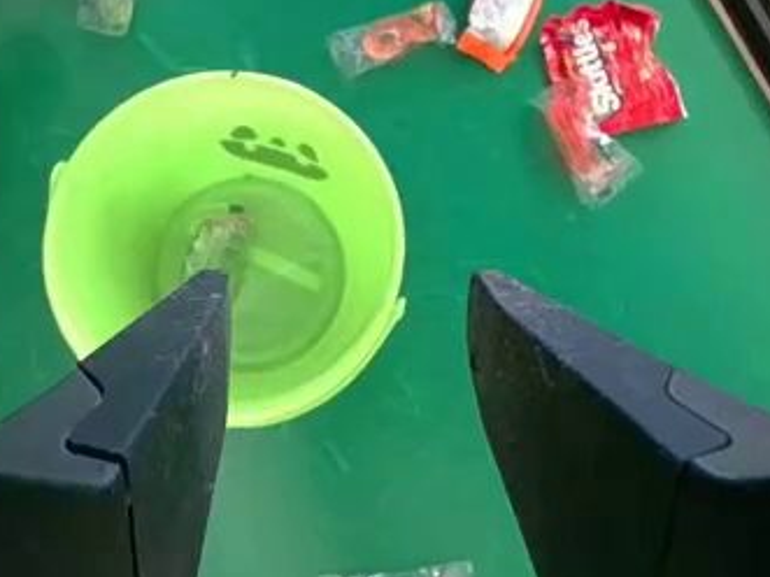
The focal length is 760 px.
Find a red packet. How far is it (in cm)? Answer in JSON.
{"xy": [596, 40], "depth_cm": 43.3}
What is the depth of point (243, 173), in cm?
41.1
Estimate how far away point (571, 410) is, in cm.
7.5
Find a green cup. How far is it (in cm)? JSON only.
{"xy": [224, 143], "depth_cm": 37.7}
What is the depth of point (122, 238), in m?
0.370
